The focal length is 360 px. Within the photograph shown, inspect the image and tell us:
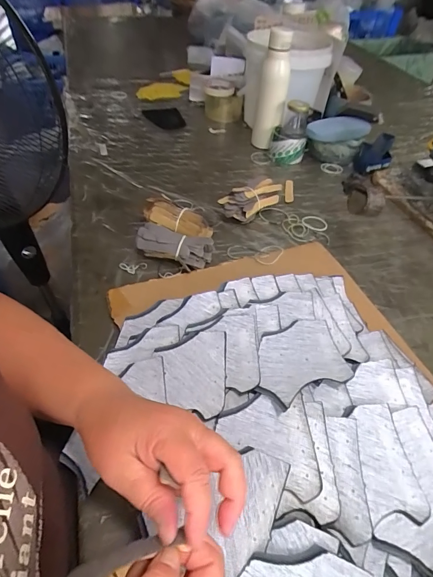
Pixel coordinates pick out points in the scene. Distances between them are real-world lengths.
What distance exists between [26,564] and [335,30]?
3.698ft

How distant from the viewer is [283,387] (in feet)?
1.226

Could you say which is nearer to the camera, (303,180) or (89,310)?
(89,310)

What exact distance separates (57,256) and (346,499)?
83.9cm

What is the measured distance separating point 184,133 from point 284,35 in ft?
1.028

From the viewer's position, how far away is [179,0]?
166.3 centimetres

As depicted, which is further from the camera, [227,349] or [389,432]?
[227,349]

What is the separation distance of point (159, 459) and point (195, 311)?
23.1 centimetres

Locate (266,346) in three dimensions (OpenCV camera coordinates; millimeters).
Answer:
(59, 69, 425)

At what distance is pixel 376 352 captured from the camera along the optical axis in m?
0.438

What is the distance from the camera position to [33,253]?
0.785 metres

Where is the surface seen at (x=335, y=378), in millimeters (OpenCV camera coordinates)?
(126, 95, 381)

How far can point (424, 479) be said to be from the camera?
336mm

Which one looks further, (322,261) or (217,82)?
(217,82)

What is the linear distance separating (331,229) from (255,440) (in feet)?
1.527

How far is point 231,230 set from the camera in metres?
0.655

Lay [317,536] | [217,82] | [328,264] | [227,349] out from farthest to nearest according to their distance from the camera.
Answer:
[217,82], [328,264], [227,349], [317,536]

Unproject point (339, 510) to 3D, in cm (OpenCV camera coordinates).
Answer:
(10.5, 19.0, 30.8)

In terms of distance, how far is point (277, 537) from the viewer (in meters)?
0.296

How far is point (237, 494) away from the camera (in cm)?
24.4

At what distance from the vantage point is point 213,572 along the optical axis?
0.222 m

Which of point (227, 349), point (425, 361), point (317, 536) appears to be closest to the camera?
point (317, 536)

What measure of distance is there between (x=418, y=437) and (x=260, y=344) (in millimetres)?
183
